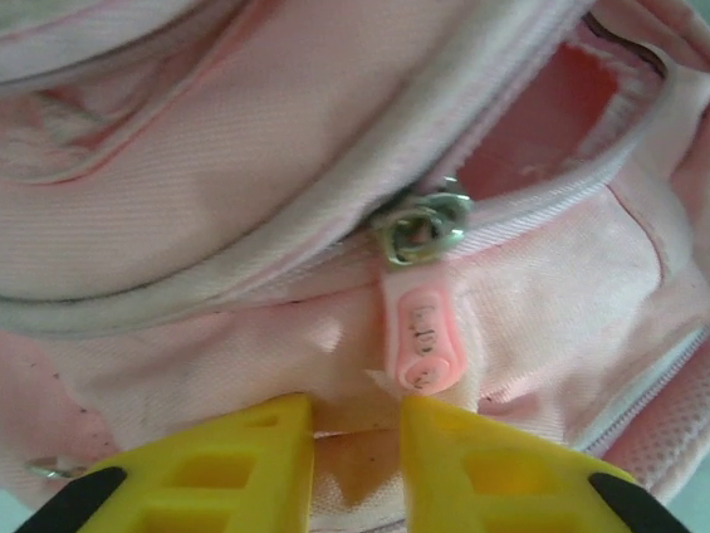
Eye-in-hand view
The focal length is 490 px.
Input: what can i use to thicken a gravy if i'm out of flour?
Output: cornstarch mixed with cold water.
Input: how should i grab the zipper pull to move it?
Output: pinch the rubbery tab firmly and pull it along the line of the zipper while keeping the fabric steady.
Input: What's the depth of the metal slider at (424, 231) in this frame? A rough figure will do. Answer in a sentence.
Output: I'd say 8 centimeters.
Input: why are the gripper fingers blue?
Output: they're actually yellow, with black parts.
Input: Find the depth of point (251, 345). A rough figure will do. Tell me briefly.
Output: 8 centimeters or so.
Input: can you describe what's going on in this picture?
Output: a close-up shows a light pink fabric bag with pale piping and several zippers, one of them partly open. a metal zipper slider with a pink tab hangs near the middle. two yellow gripper fingers with black parts reach in from the bottom.
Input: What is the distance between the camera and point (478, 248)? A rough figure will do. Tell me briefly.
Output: 9 centimeters.
